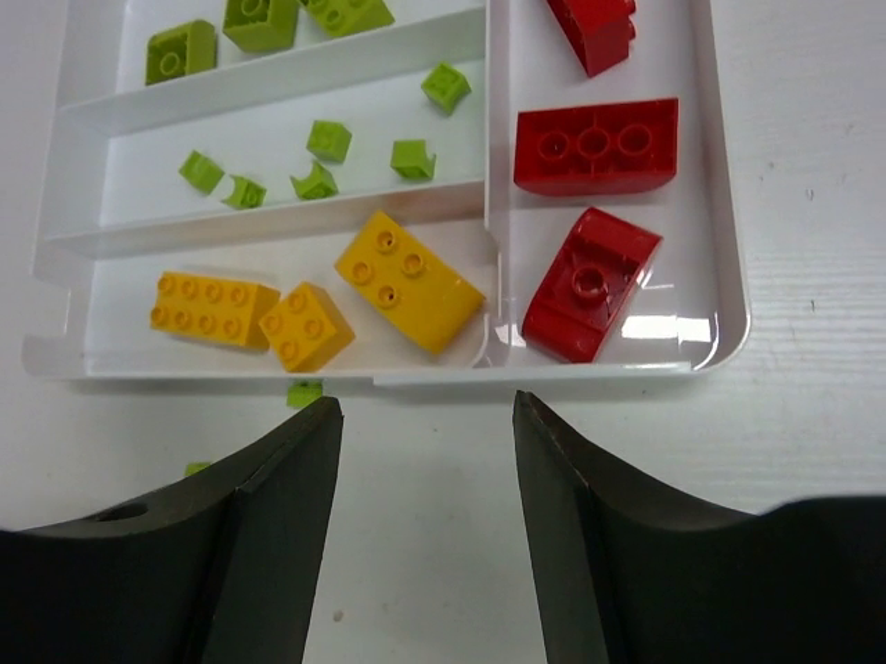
Once the image is turned upside down by a half-turn rotation, is the yellow brick at 413,289 on the left or right of the tiny green lego at 180,51? Answer: Left.
To crop the lime green brick at 447,86 out of the photo while keeping the yellow brick at 413,289, which edge should you trim from: top or bottom? Answer: Top.
Horizontally speaking, is the tiny green lego at 180,51 between the yellow brick at 413,289 and the left edge of the image? Answer: Yes.
